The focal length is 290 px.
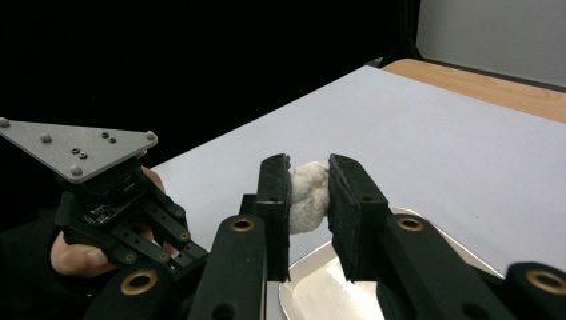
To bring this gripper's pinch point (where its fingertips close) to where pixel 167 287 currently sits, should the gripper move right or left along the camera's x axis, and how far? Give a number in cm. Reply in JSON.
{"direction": "left", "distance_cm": 3.0}

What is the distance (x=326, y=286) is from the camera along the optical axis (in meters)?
0.25

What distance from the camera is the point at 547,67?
0.80 meters

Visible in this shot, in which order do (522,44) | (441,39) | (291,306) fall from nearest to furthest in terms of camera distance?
(291,306)
(522,44)
(441,39)

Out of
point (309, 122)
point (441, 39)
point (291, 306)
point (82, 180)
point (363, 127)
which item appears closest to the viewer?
point (82, 180)

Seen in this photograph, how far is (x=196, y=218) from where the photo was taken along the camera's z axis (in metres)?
0.38

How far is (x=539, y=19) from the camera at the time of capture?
78.1 centimetres

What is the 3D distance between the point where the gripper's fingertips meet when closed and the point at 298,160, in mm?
298

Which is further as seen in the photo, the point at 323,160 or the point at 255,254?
the point at 323,160

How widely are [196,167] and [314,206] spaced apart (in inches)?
16.02

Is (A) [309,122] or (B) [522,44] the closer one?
(A) [309,122]

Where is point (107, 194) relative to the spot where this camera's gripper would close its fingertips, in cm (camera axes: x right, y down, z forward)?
(-13.0, 1.7, 8.8)

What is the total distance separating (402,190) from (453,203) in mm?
50

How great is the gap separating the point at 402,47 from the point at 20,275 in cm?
129.6

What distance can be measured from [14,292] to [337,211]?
1.055 ft

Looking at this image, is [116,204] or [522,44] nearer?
[116,204]

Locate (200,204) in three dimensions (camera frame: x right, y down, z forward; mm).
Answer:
(-111, 61, 394)

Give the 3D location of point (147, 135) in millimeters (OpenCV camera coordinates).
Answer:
(-98, -18, 210)

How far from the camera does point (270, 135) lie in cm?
48.7

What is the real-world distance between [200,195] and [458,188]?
31.8 centimetres

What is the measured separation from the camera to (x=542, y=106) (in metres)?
0.37

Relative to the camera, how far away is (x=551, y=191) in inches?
10.43

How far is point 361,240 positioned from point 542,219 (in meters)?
0.27

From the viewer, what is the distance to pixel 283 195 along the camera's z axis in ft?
0.26

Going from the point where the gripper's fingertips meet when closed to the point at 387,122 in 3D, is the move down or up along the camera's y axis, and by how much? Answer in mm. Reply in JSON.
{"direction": "up", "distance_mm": 62}

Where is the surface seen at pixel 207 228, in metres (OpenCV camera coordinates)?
(-0.091, 0.084, 0.354)

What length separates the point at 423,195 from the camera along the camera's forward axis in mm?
303
